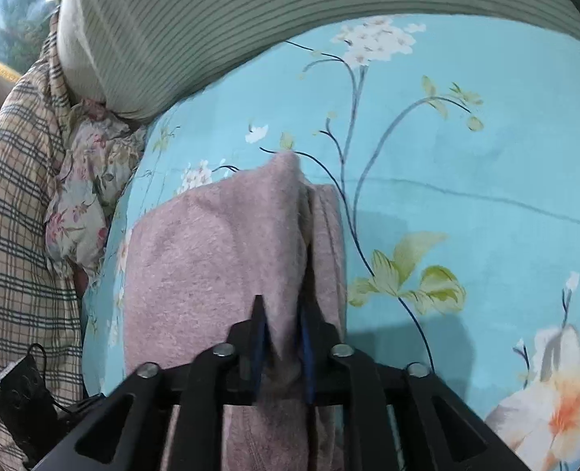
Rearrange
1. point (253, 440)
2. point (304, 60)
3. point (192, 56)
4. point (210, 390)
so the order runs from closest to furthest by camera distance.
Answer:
point (210, 390) → point (253, 440) → point (304, 60) → point (192, 56)

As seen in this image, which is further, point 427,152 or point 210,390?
point 427,152

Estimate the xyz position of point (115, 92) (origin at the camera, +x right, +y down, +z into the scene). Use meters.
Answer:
(-0.339, -0.285, 0.339)

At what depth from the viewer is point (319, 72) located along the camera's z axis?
0.178m

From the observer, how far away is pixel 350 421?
5.3cm

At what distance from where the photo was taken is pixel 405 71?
136 millimetres

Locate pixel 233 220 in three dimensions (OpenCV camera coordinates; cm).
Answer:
(-3.9, -1.1, 17.1)

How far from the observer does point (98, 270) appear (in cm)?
47.7

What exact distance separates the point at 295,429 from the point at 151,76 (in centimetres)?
46.3

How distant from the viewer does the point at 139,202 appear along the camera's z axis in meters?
0.370

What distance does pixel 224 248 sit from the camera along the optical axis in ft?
0.559

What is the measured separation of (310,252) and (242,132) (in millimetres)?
156

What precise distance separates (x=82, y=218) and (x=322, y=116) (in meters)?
0.560

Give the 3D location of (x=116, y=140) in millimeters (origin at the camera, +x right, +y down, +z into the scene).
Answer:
(-398, -224, 442)

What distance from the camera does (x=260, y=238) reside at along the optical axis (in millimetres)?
146

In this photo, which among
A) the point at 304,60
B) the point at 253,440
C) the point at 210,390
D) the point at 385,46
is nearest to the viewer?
the point at 210,390

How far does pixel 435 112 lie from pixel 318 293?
132mm

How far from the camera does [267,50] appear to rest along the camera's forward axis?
0.226 metres

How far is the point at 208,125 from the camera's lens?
10.78 inches

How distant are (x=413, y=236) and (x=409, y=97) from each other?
94 millimetres

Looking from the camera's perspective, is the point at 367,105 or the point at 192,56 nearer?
the point at 367,105

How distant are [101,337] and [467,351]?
573 millimetres

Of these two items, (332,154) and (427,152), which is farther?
(332,154)
